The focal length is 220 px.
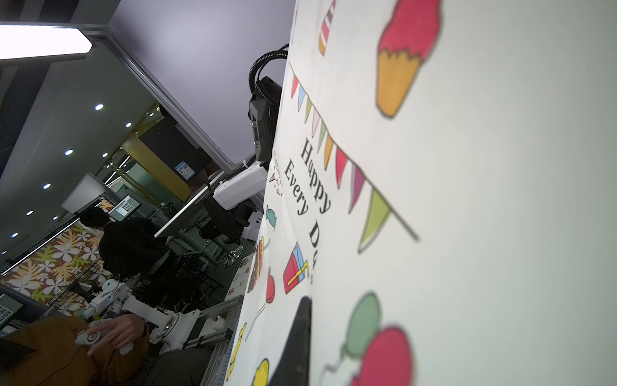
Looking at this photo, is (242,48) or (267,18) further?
(242,48)

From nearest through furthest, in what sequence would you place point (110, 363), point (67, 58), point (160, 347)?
point (67, 58) < point (110, 363) < point (160, 347)

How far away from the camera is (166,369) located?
815mm

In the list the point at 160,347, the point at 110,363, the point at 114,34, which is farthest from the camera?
the point at 160,347

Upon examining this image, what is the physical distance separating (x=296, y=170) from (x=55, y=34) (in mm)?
769

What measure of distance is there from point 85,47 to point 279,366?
84.1 centimetres

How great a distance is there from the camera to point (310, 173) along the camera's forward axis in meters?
0.112

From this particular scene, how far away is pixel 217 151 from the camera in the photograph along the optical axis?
818 mm

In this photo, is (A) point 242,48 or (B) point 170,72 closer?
(A) point 242,48

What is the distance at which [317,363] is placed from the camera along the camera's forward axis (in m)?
0.063

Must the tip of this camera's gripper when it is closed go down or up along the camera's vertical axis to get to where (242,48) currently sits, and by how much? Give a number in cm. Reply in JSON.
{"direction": "up", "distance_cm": 43.4}

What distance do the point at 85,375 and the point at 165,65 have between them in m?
0.951

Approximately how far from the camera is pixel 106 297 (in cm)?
76.9

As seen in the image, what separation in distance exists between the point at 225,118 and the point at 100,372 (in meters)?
0.892

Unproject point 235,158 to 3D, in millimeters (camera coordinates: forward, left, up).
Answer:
(840, 289, 105)

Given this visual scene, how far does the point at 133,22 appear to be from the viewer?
63.1 cm

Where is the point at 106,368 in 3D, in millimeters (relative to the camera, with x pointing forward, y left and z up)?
(716, 674, -558)

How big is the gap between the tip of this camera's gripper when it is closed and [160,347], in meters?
1.227

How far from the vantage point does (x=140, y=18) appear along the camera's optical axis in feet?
2.045

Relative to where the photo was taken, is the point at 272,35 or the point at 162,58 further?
the point at 162,58

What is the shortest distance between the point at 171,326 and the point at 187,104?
861 mm

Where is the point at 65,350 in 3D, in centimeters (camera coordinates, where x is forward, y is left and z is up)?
(67.8, 76.8, -47.7)

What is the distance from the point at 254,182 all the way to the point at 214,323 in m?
0.792

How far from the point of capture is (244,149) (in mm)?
816

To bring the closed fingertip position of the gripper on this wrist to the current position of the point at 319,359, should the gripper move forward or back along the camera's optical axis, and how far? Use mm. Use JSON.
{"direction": "back", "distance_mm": 32}

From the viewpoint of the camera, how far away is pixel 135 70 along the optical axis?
0.684 m

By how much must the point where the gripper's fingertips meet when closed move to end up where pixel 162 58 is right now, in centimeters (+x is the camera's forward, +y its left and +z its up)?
(58.0, 46.4, 42.9)
